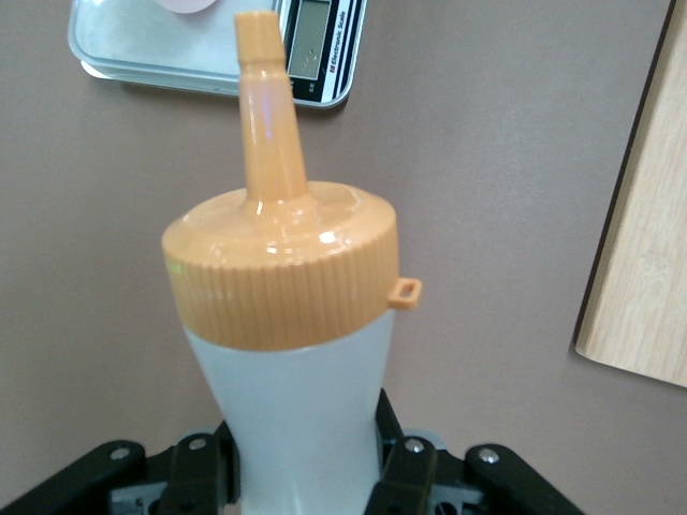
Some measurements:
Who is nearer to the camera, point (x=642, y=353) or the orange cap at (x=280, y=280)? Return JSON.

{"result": "orange cap at (x=280, y=280)"}

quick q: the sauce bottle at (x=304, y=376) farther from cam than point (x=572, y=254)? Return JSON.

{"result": false}

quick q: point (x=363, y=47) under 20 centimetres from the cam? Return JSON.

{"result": false}

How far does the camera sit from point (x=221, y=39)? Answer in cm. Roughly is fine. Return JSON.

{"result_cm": 27}

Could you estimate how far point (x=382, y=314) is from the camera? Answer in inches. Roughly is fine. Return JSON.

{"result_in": 4}

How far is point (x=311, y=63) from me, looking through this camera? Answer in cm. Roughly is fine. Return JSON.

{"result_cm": 28}

